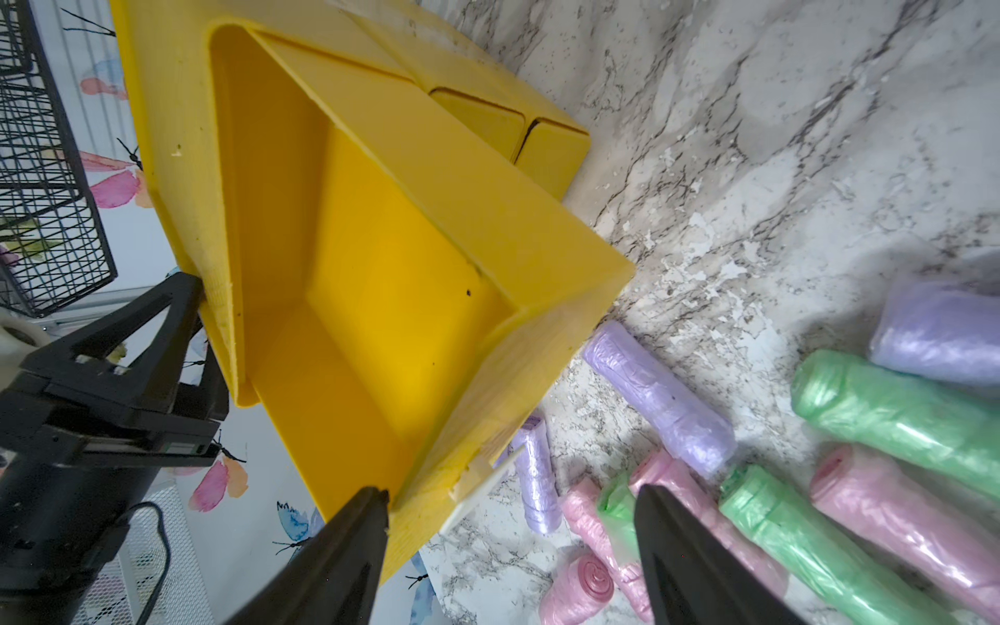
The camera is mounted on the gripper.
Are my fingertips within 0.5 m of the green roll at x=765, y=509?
yes
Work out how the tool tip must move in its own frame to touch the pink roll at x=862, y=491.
17.7 cm right, 6.4 cm down and 5.6 cm forward
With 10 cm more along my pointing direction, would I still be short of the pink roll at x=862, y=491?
no
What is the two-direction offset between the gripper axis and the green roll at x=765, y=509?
15.4 cm right and 10.2 cm down
